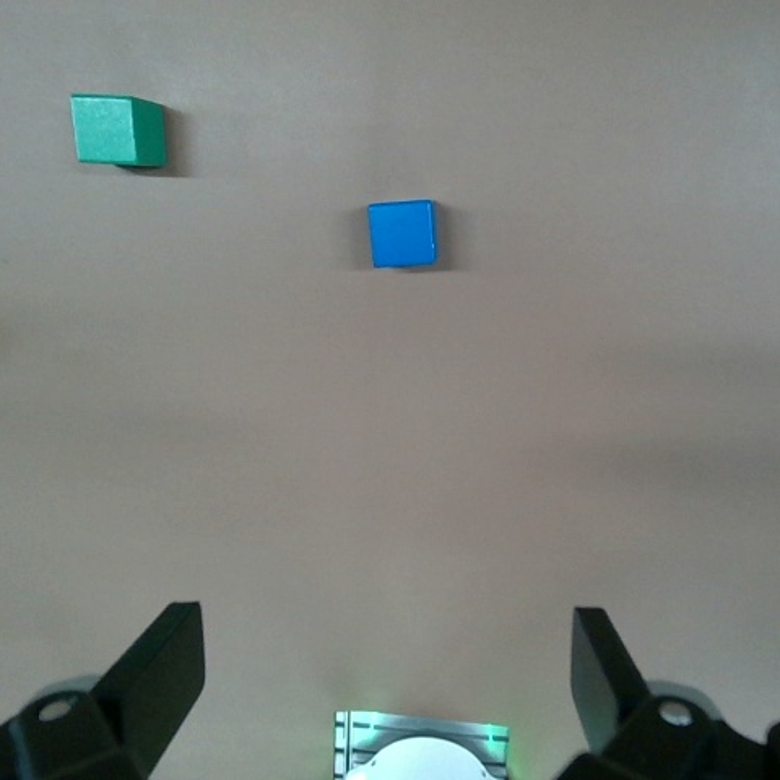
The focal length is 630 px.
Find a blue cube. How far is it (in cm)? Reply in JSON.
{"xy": [405, 223], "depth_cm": 49.4}
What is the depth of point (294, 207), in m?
0.542
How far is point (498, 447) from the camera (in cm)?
59.9
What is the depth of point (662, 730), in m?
0.100
